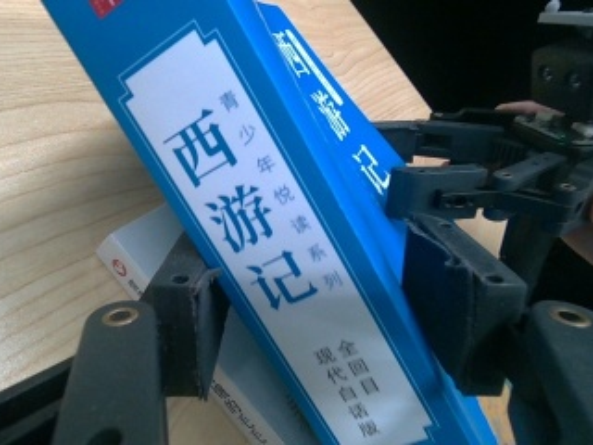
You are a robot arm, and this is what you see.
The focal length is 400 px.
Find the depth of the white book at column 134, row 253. 5.0 inches from the camera.
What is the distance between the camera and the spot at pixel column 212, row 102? Estimated at 2.9 inches.
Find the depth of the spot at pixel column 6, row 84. The camera is 5.5 inches from the spot at pixel column 6, row 84.
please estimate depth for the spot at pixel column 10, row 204 4.9 inches, roughly.
